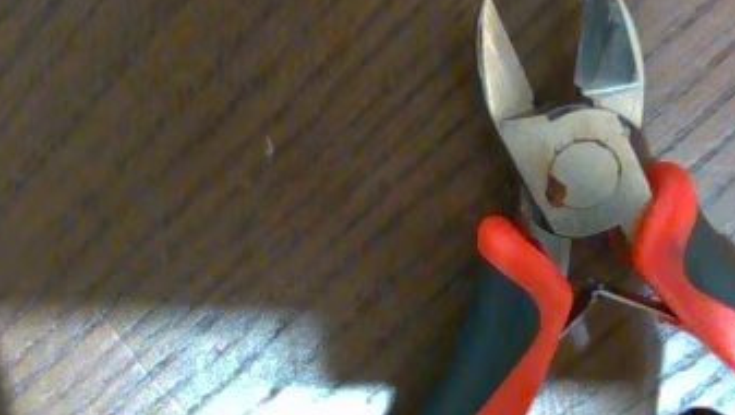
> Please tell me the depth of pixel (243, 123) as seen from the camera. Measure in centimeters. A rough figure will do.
~9 cm
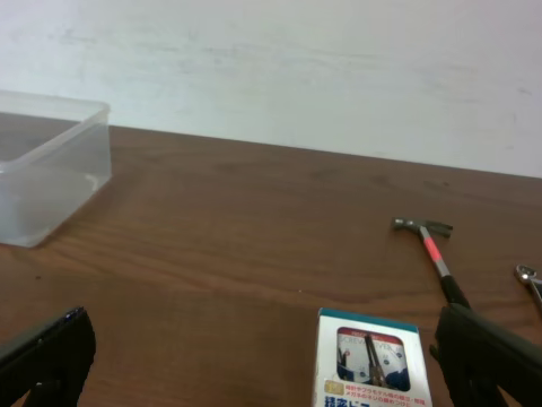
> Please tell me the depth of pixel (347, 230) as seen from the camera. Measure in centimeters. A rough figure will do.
~43 cm
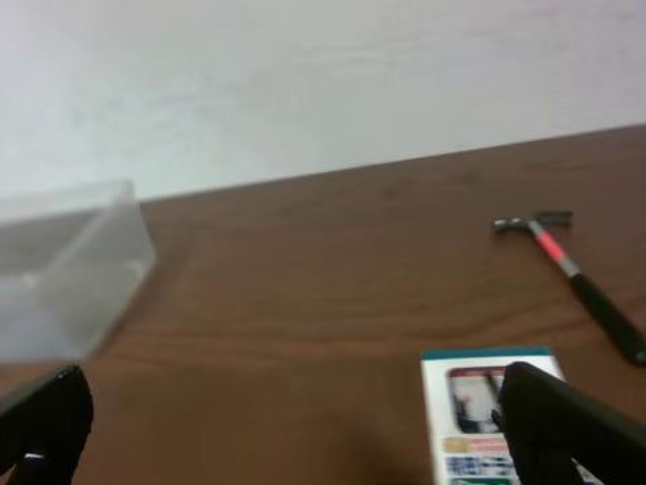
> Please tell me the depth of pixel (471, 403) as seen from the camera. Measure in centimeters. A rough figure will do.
~26 cm
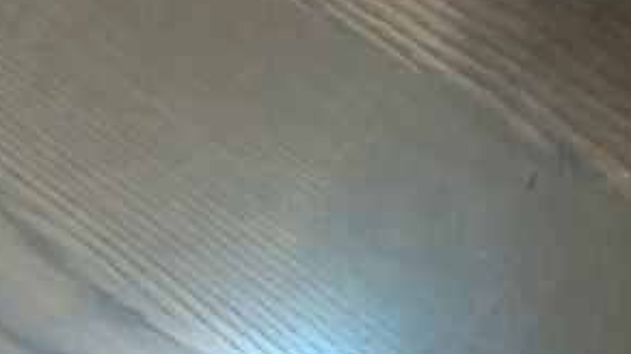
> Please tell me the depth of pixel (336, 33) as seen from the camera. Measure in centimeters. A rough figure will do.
~38 cm
